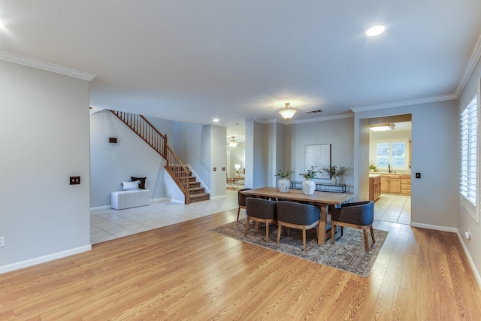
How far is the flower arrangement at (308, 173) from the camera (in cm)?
421.1
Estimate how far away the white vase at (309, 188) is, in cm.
407.0
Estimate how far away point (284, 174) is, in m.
4.539
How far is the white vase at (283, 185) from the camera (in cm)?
435.5
